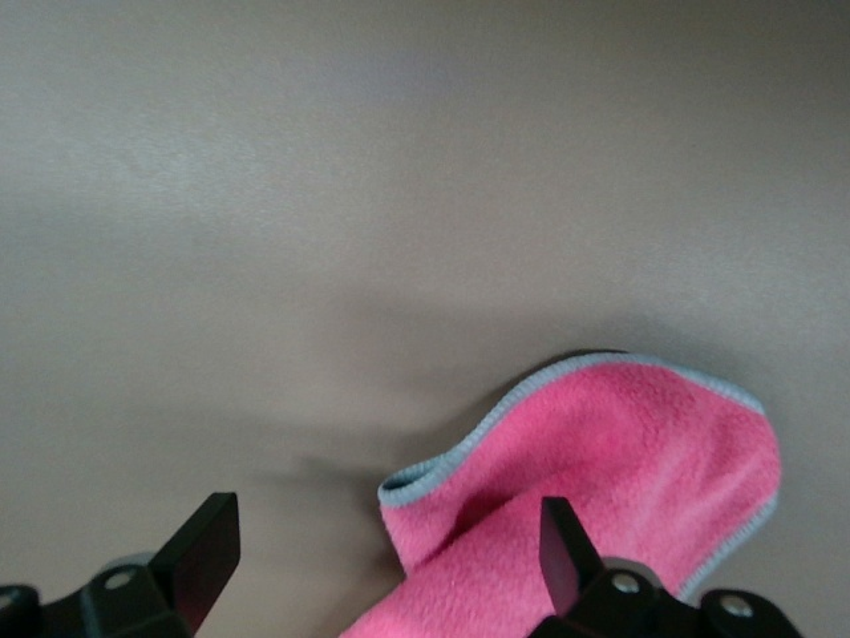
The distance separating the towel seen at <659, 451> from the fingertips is 9.5 cm.
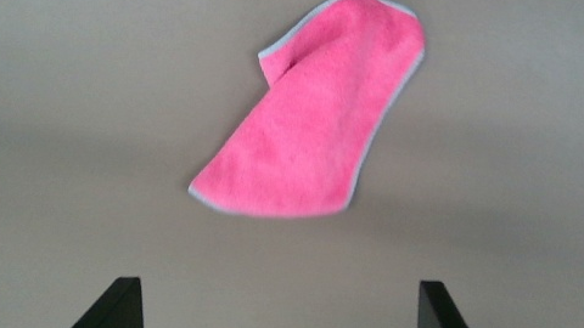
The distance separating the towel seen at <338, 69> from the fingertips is 26.7 cm.
